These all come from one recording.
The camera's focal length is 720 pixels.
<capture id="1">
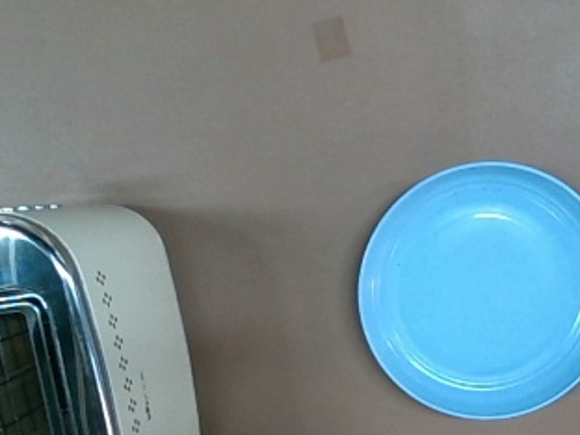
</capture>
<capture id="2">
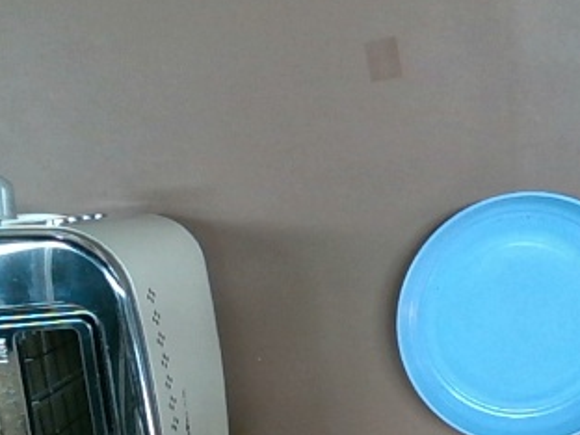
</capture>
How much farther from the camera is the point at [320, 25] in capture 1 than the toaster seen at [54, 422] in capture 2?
123 millimetres
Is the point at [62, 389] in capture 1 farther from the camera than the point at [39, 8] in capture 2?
no
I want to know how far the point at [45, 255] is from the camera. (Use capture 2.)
399 millimetres
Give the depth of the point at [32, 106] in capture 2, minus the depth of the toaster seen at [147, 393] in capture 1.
120 millimetres
